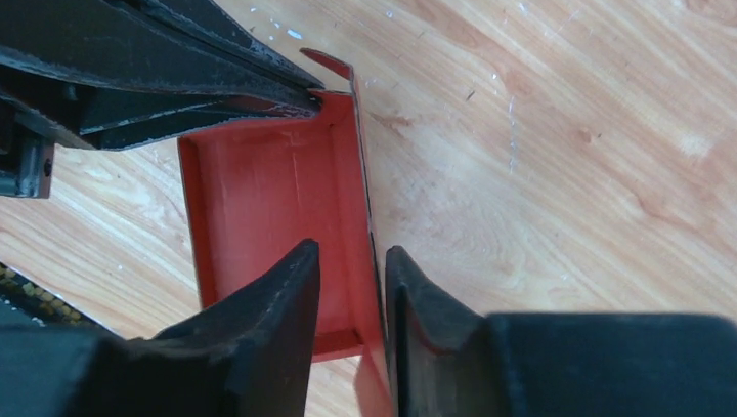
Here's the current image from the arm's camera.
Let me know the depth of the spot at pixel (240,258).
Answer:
Around 253mm.
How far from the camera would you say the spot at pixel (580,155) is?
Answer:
Around 256mm.
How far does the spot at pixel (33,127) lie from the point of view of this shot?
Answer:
Around 120mm.
